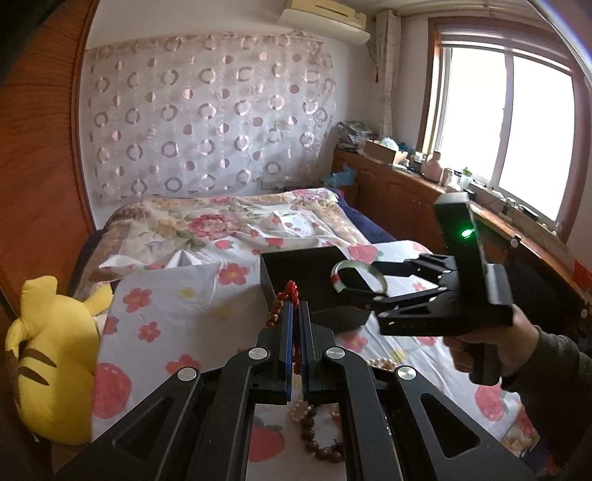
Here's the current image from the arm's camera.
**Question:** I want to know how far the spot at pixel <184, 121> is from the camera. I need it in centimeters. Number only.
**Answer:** 148.3

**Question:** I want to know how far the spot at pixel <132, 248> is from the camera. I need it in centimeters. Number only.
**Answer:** 75.9

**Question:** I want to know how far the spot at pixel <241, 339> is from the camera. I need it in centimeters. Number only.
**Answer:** 27.1

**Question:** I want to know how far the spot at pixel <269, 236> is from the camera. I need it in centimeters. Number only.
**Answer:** 101.2

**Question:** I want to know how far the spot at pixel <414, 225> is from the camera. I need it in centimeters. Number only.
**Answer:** 147.8

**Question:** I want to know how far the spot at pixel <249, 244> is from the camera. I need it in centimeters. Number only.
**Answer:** 92.7

